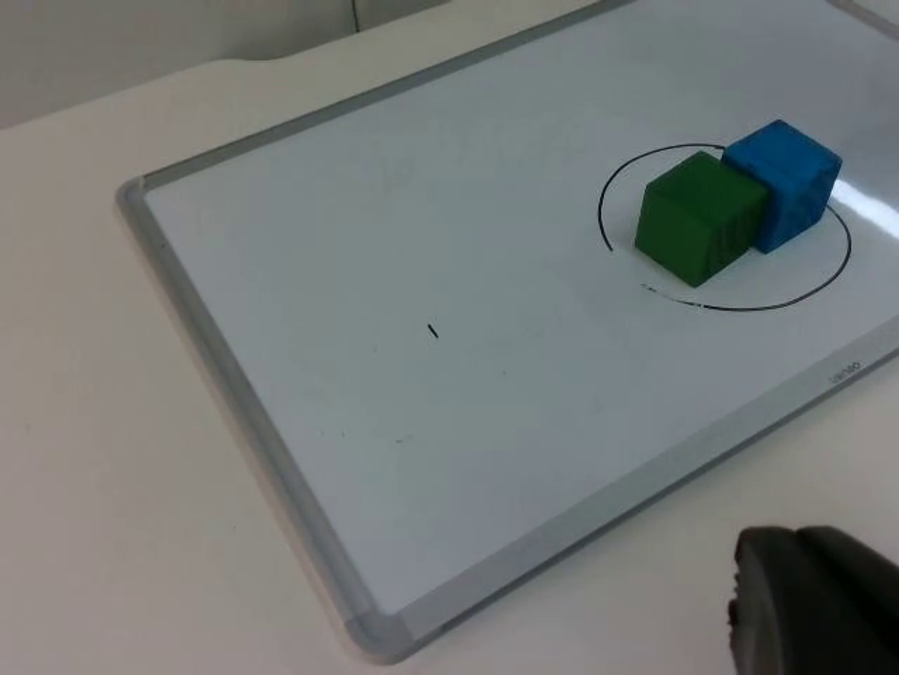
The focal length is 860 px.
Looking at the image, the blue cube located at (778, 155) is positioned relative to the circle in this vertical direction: up.
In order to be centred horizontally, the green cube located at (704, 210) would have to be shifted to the left.
